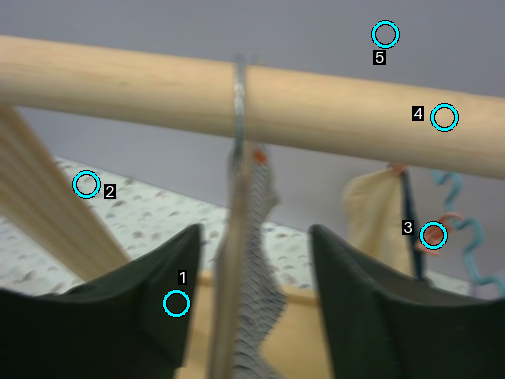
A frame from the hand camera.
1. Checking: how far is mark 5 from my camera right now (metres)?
0.336
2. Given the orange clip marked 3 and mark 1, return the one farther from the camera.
orange clip marked 3
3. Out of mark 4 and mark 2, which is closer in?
mark 4
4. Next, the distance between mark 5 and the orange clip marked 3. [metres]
0.221
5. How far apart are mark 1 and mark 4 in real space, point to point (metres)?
0.108
